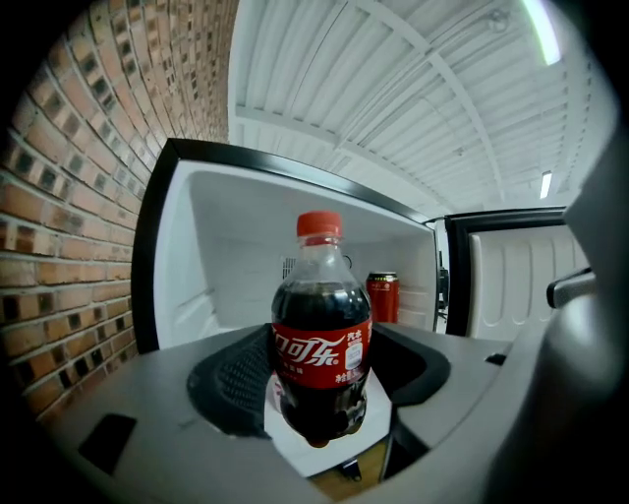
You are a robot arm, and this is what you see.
cola bottle (x, y) = (320, 340)
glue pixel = No glue visible
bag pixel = Not in view
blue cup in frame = False
